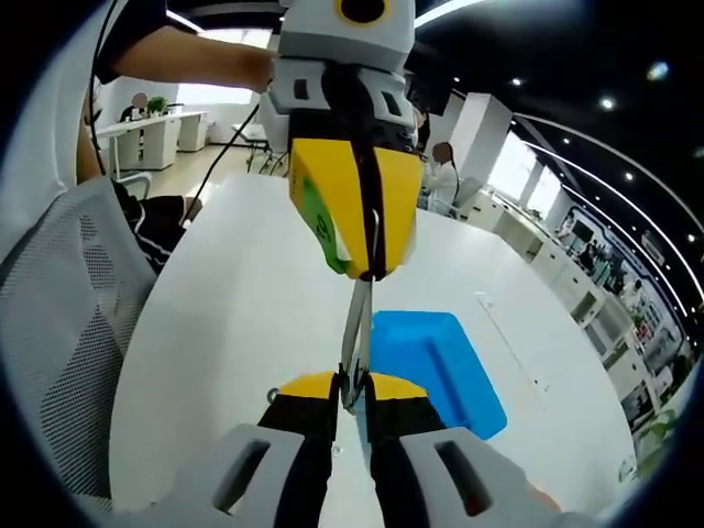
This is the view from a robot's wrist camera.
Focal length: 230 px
Input: what is the distance from camera to the point at (426, 260) minus the distance to the point at (237, 409)
a. 0.34 meters
b. 0.24 meters
Output: a
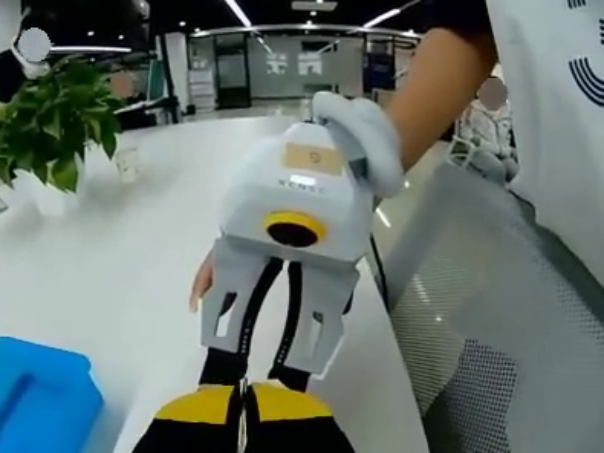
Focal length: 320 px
Input: what is the distance from camera to the point at (318, 78) minus the distance to the point at (364, 115)
a. 33.78 meters
b. 18.20 meters
c. 9.80 meters
d. 5.28 meters
Output: d
